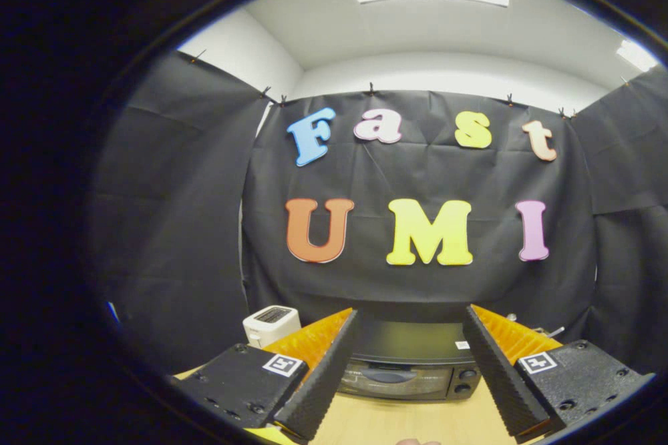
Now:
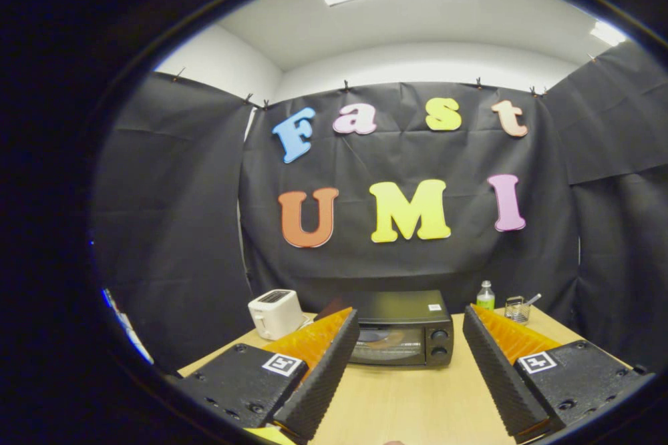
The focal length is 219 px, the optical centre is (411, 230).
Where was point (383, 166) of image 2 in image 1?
[406, 181]
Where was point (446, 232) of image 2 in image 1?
[468, 259]
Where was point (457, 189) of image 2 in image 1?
[482, 212]
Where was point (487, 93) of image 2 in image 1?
[518, 111]
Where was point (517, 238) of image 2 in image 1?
[538, 268]
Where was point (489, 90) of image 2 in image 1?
[520, 108]
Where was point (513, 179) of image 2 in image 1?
[540, 206]
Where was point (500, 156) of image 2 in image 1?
[529, 180]
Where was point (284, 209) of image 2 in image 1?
[291, 216]
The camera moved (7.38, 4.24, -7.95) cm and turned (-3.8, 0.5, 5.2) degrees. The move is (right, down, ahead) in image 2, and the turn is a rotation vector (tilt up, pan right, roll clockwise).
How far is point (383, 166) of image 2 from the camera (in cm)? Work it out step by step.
In image 1: (406, 181)
Lens distortion: too large to triangulate
Depth by eye ≈ 95.7 cm
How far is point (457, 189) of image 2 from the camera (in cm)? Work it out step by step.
In image 1: (482, 212)
Lens distortion: too large to triangulate
Depth by eye ≈ 95.6 cm
